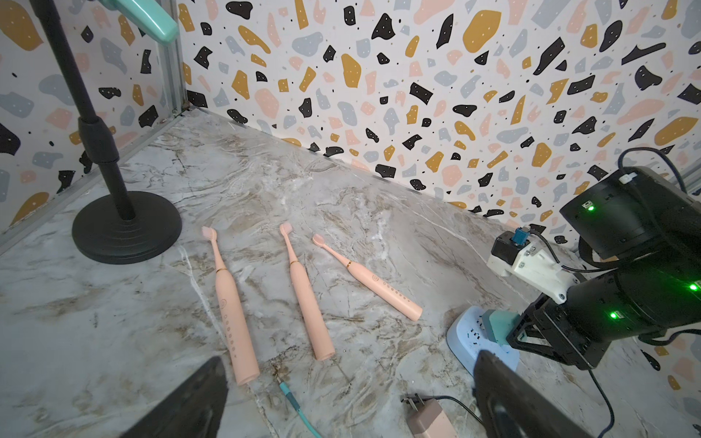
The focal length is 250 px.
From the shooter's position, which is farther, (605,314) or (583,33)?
(583,33)

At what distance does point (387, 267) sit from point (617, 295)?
28.5 cm

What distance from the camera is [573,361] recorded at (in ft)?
0.844

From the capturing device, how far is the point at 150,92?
515mm

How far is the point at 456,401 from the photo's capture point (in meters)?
0.339

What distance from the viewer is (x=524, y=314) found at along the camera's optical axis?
0.327 metres

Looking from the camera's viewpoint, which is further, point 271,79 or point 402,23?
point 271,79

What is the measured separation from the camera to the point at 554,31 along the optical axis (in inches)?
18.02

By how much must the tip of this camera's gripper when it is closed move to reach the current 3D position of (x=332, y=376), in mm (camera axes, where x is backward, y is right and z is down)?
(-213, -18, 124)

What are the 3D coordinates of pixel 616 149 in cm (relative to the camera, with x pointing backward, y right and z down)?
(-57.8, 63.7, -17.5)

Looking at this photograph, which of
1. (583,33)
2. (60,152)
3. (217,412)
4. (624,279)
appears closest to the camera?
(217,412)

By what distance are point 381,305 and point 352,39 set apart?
1.566 feet

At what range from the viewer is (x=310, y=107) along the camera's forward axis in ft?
1.902

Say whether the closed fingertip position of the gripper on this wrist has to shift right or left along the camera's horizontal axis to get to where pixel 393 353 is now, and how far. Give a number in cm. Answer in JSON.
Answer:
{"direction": "right", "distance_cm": 6.8}

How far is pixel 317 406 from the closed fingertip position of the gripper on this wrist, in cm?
23.8

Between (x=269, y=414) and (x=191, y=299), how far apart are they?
0.160m

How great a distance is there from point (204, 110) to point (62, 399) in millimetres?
561

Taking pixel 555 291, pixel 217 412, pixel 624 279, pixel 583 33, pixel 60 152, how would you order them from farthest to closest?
pixel 583 33
pixel 60 152
pixel 555 291
pixel 624 279
pixel 217 412

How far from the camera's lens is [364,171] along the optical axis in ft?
2.178

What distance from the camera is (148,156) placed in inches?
17.01

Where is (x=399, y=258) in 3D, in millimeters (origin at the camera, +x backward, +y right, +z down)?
(-476, 103, 57)

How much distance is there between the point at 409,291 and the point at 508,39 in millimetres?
486

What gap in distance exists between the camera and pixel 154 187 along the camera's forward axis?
0.397 meters

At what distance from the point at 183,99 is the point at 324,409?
0.661 metres

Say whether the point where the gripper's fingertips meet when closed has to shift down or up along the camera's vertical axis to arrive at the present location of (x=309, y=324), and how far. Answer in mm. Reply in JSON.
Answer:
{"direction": "down", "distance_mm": 68}

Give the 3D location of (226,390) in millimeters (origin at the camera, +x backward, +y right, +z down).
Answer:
(-95, -46, 59)

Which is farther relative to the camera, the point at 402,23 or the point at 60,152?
the point at 402,23
